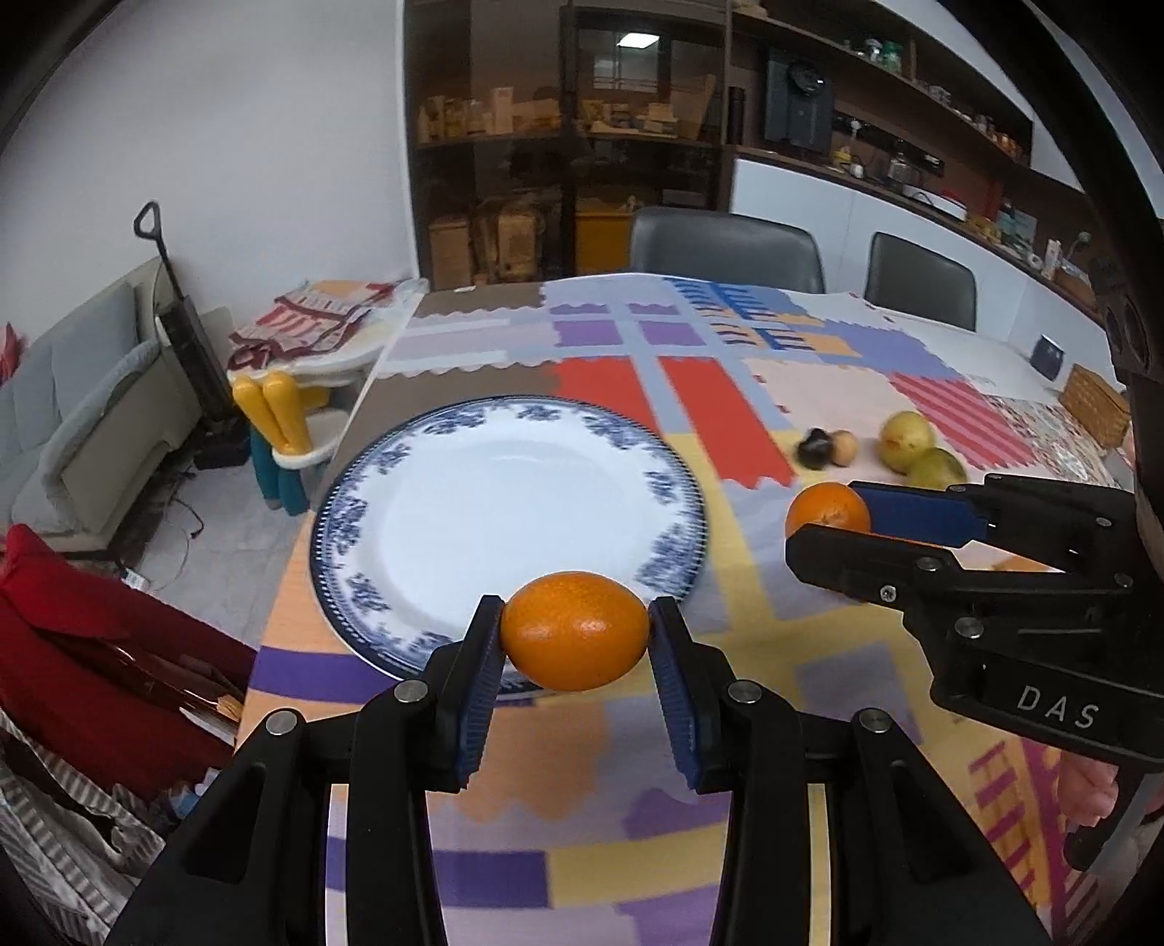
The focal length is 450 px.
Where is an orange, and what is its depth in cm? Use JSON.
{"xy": [572, 629], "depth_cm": 10.1}
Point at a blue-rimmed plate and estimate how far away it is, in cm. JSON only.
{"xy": [479, 497], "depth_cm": 25.8}
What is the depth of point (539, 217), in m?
1.11
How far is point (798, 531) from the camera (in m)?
0.13
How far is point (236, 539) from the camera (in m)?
1.15
